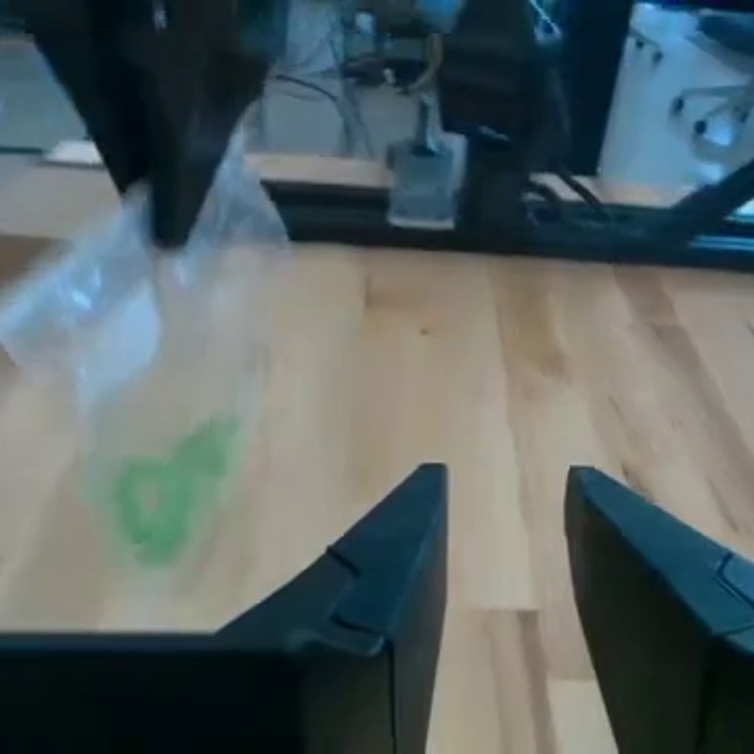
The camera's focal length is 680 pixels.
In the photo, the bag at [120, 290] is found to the left of the gripper.
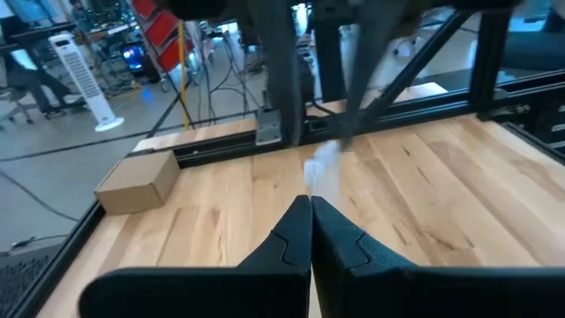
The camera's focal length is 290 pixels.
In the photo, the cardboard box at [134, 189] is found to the left of the gripper.
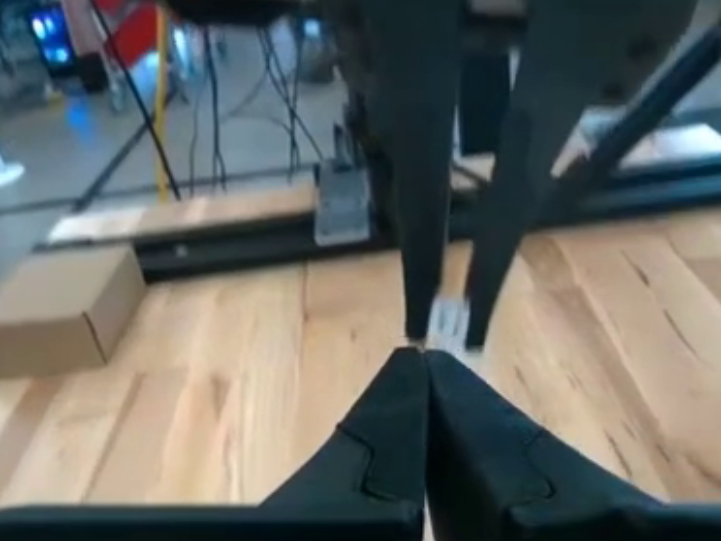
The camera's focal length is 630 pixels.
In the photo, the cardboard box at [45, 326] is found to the left of the gripper.
